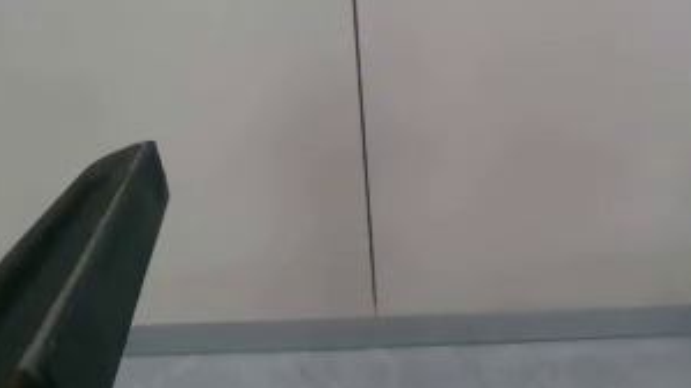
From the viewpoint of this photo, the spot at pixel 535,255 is 31.2 inches away.
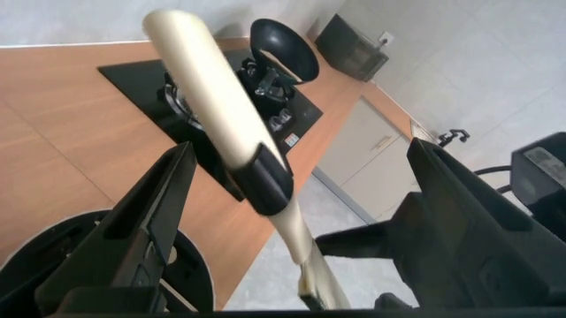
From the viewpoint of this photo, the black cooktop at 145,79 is 25.0 inches away.
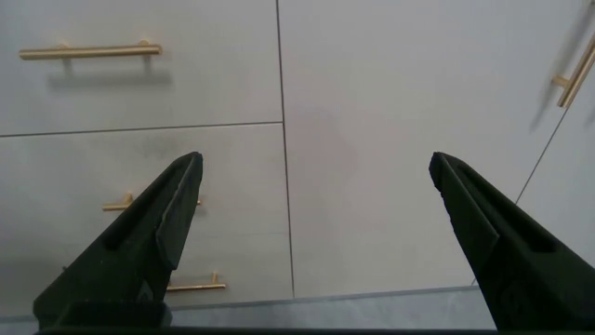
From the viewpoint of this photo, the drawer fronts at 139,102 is 14.3 inches away.
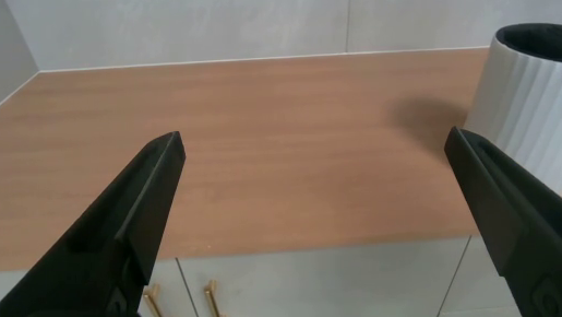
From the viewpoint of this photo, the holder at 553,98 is 13.7 inches away.
